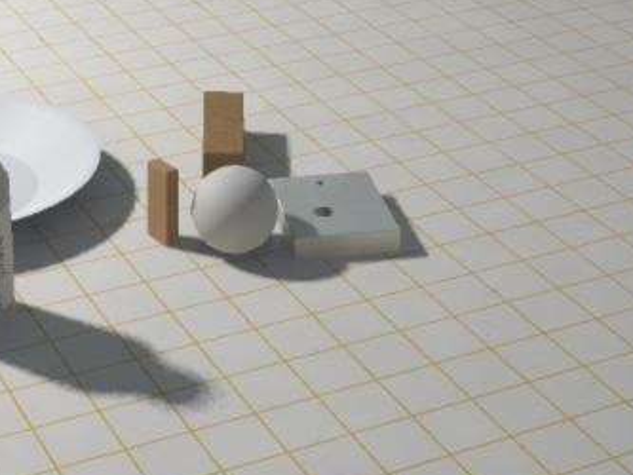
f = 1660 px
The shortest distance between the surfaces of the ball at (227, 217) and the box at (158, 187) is 9 mm.
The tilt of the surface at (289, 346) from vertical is 90 degrees.
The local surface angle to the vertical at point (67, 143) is 59 degrees.
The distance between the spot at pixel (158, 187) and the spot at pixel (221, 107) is 149 mm.
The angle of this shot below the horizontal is 29 degrees.
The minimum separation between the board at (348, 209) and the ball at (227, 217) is 9 mm.
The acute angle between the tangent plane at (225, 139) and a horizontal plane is 0 degrees.
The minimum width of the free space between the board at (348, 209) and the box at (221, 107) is 18 mm.
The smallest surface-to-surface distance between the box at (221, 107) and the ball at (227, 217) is 46 mm.
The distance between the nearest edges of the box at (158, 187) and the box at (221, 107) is 59 mm.
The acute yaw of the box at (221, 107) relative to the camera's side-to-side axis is 87 degrees.
